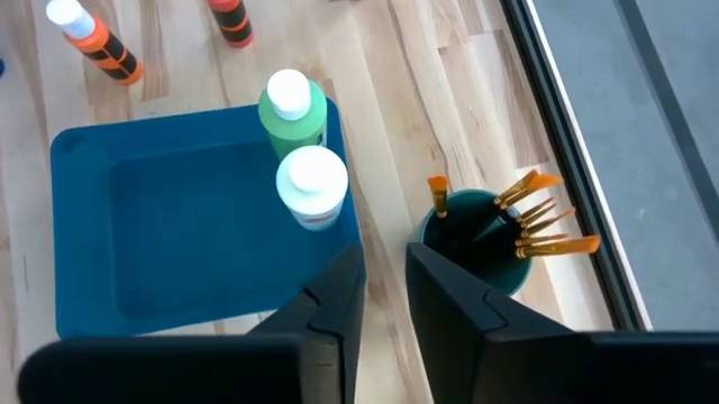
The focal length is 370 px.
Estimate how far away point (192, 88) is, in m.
0.40
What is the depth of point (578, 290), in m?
0.39
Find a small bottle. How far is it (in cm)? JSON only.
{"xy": [312, 181], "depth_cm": 22.7}
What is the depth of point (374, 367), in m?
0.36
